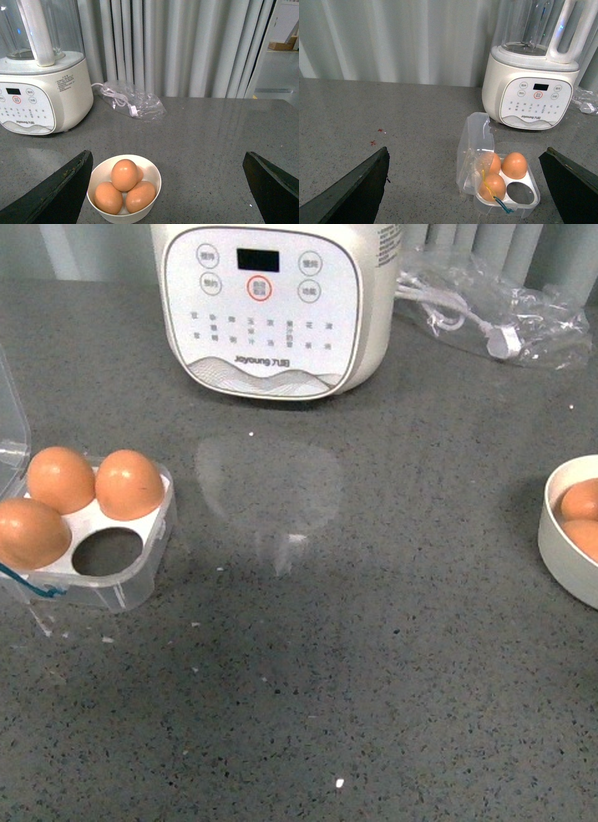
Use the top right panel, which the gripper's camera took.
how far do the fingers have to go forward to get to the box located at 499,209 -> 0.095 m
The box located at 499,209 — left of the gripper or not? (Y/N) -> N
